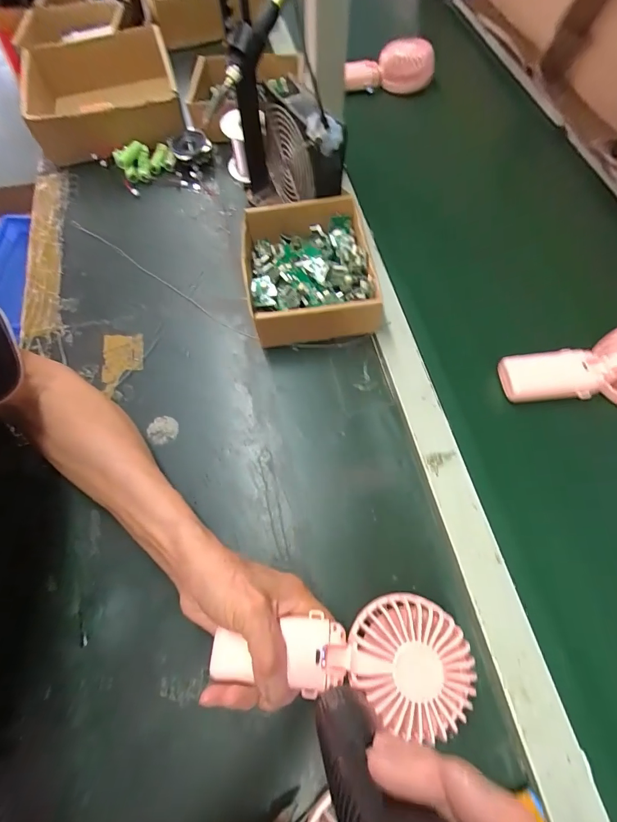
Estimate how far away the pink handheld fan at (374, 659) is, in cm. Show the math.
Opposite edges: (216, 630), (472, 708)
True size ≈ 19.0 cm
Apparent size = √((472 - 216)² + (708 - 630)²) = 268 px
Focal length ≈ 390 px
Depth = focal length × true size / apparent size = 390 × 19.0 / 268 = 27.6 cm
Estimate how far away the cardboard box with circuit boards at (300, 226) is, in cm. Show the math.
Opposite edges: (300, 202), (320, 341)
True size ≈ 16.6 cm
Apparent size = √((320 - 300)² + (341 - 202)²) = 140 px
Depth = focal length × true size / apparent size = 390 × 16.6 / 140 = 46.2 cm
